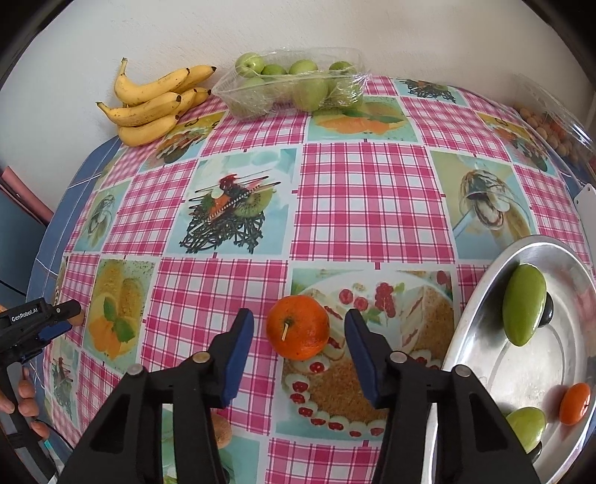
To get to the metal plate near column 481, row 350, must the orange near column 298, row 316 move right or left in the picture? -> right
Is the orange near column 298, row 316 thinner than 2 cm across? (yes/no) -> No.
